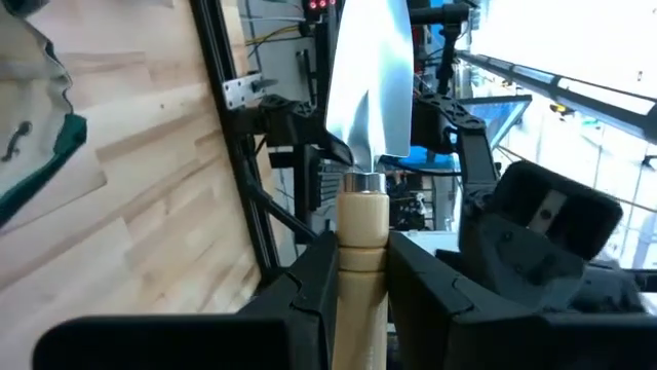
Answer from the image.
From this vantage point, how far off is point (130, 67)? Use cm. 45.3 cm.
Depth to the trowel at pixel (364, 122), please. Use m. 0.108 m.
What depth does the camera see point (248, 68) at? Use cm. 75.0 cm.
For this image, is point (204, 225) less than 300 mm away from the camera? No.
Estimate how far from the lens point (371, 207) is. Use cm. 9.9 cm.
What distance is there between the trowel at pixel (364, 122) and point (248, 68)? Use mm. 716 mm.
